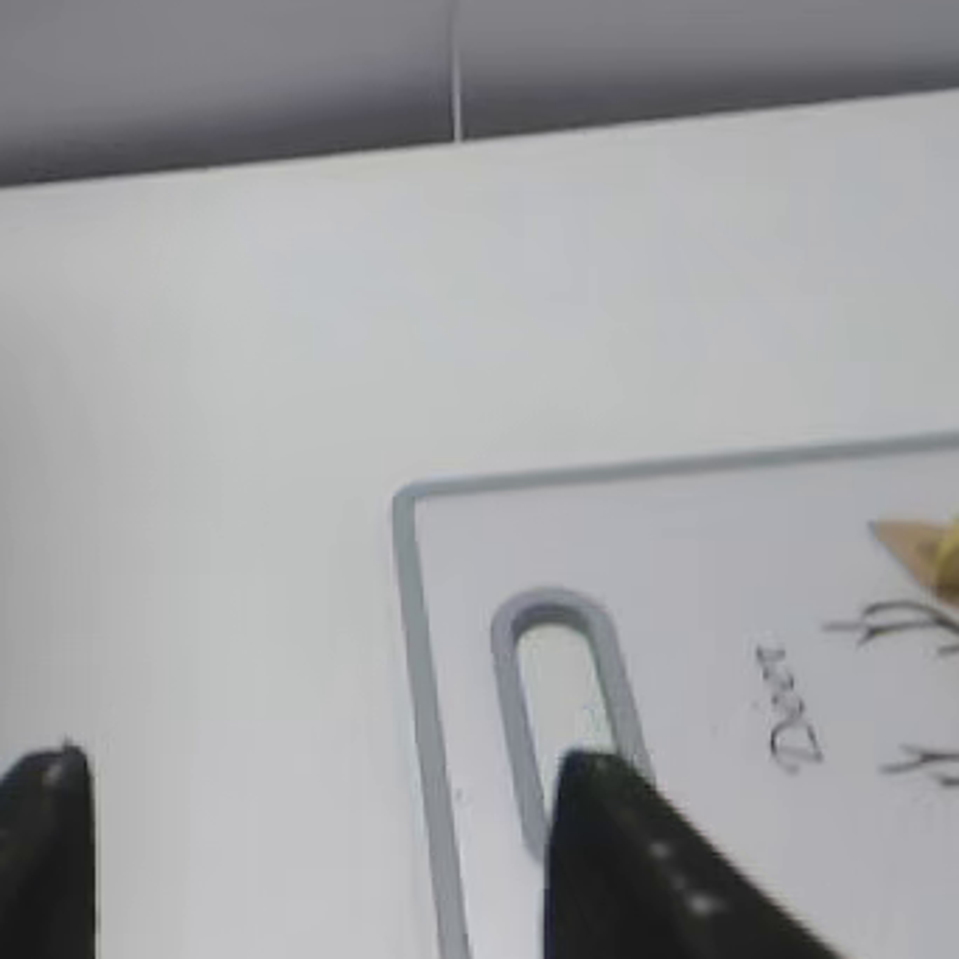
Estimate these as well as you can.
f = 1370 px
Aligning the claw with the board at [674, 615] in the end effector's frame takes 11.8 cm right and 12.1 cm down.
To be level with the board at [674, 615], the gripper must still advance 30.3 cm.
